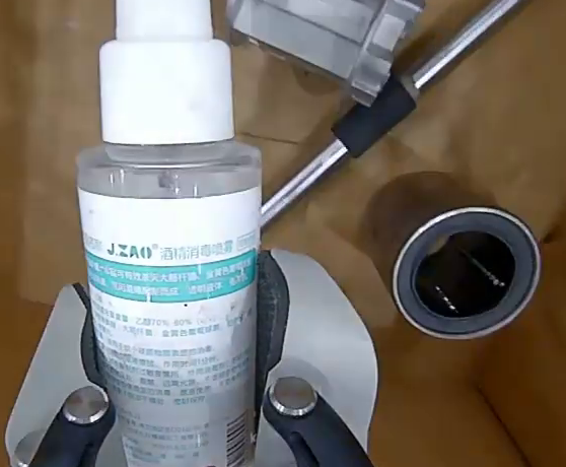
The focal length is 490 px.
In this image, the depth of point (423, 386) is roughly 260 millimeters.
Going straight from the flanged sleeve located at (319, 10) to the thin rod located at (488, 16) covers 76 millimeters.
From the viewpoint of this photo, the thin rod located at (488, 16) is 206 millimeters away.
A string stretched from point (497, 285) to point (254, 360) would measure 114 millimeters.
